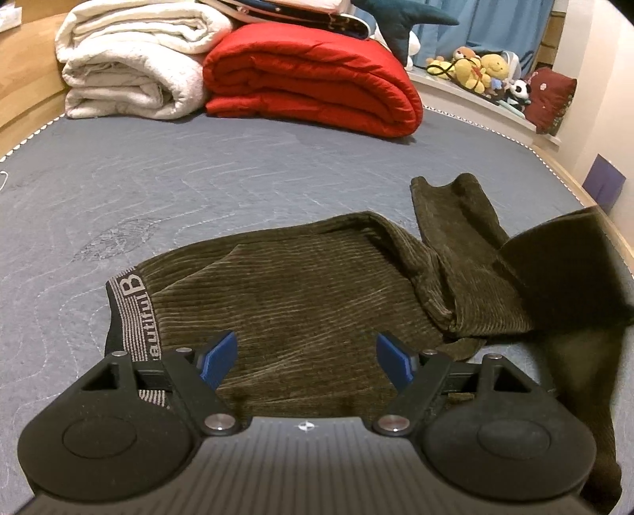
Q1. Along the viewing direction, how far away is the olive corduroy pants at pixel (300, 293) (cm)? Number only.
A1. 33.0

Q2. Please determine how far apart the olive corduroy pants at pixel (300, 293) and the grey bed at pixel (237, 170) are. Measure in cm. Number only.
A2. 30.6

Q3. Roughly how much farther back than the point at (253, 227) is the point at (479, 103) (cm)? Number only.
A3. 68.9

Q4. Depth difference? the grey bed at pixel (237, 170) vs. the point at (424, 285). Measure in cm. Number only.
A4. 17.0

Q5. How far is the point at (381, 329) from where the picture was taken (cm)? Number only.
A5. 30.6

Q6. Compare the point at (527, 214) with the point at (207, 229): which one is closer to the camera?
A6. point at (207, 229)

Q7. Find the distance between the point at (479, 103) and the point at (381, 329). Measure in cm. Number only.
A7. 139.5

